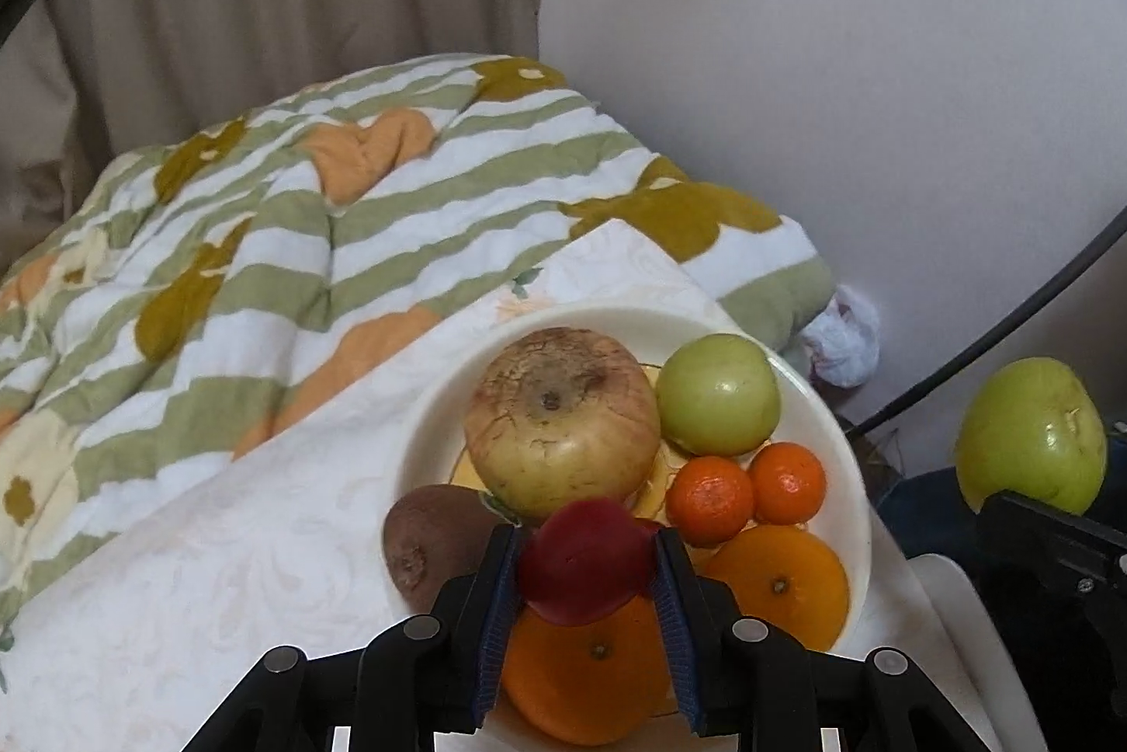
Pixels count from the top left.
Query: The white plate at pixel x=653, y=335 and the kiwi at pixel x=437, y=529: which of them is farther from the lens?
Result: the white plate
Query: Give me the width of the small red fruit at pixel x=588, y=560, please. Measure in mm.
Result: 32mm
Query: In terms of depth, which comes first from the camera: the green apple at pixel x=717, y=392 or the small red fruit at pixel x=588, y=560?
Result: the small red fruit
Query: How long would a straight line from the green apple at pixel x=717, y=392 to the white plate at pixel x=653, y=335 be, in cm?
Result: 5.5cm
